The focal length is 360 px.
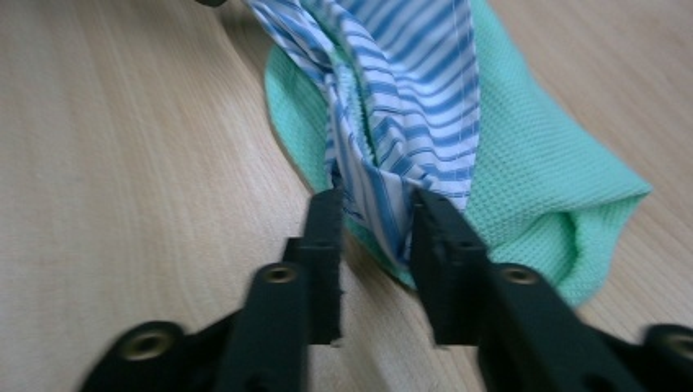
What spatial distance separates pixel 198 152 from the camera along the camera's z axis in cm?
13.3

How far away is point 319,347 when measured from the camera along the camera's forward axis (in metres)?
0.109

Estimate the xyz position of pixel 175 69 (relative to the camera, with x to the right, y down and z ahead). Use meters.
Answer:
(-0.072, -0.053, 0.149)

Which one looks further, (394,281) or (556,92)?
(556,92)

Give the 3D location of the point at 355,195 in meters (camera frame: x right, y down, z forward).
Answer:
(0.003, 0.000, 0.106)

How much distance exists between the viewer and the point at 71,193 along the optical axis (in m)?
0.115

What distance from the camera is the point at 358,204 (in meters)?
0.105

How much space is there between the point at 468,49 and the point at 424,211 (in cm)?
8.3

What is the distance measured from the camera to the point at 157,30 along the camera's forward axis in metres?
0.157

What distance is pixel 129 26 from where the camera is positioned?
154mm

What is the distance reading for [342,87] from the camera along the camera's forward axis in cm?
12.7

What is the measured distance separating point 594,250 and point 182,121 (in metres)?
0.175

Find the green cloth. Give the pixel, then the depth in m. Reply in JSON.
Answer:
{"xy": [540, 178], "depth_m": 0.143}

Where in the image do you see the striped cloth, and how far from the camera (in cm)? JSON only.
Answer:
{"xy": [409, 90], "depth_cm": 14.2}

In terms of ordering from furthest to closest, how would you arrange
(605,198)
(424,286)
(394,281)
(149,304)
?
(605,198) → (394,281) → (149,304) → (424,286)

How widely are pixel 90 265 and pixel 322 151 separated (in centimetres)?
8.4

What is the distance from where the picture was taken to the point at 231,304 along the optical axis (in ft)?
0.359

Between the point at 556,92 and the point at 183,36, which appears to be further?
the point at 556,92

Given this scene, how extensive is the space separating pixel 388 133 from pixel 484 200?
0.149ft
